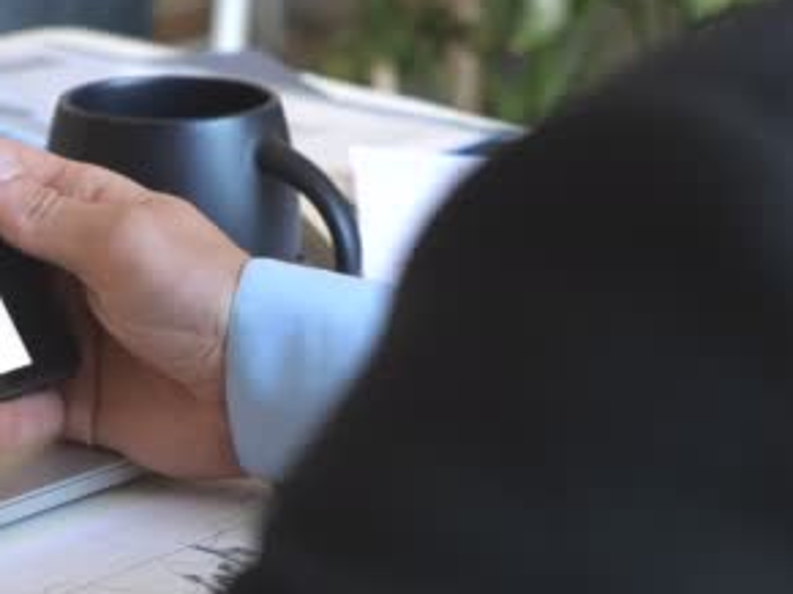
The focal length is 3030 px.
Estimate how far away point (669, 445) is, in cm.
66.5
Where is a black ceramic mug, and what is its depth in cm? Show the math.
Location: (208, 156)
Opposite edges: (69, 91), (358, 227)
Apparent size = sqrt((358 - 69)^2 + (227 - 91)^2) = 319 px
True size ≈ 12.5 cm
Depth = focal length * true size / apparent size = 3030 * 12.5 / 319 = 118.7 cm
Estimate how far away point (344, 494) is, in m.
0.686
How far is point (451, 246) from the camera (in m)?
0.685
